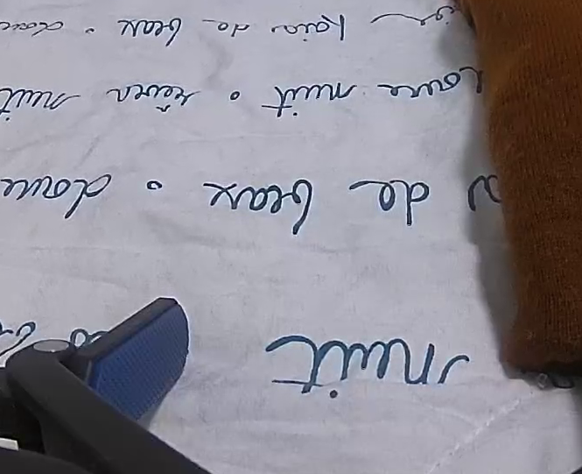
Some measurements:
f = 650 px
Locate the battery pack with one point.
I can't spot any battery pack.
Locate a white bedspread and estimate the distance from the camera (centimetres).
<54, 133>, 26 cm
